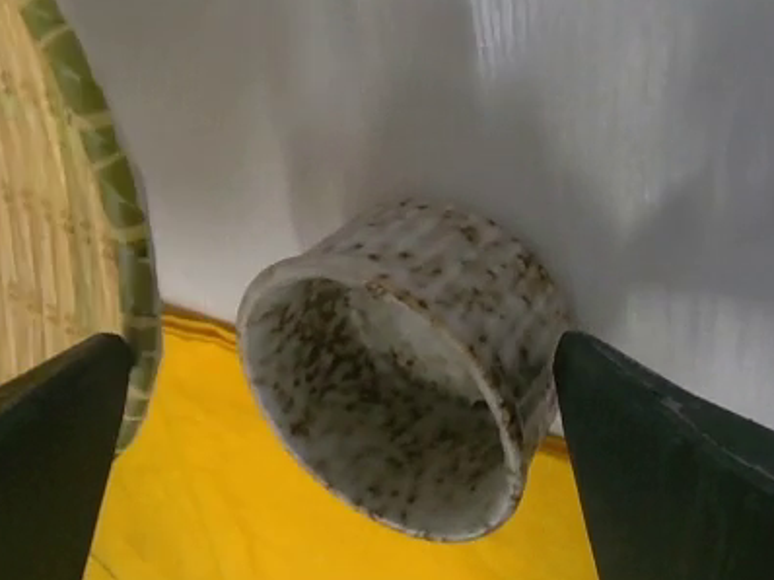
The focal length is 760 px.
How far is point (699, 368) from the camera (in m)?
0.153
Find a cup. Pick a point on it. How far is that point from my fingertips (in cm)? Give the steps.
Where the fingertips would meet: at (340, 343), depth ≈ 14.9 cm
Cup: at (395, 345), depth ≈ 18.6 cm
Ahead = object depth - fingertip depth = 18.6 - 14.9 = 3.7 cm
Right of the fingertips ≈ 1.3 cm
Down from the fingertips ≈ 0.6 cm
Straight-line distance = √(ahead² + right² + down²) = √(3.7² + 1.3² + 0.6²) = 4.0 cm
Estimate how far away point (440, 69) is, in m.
0.155
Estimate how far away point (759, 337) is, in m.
0.142
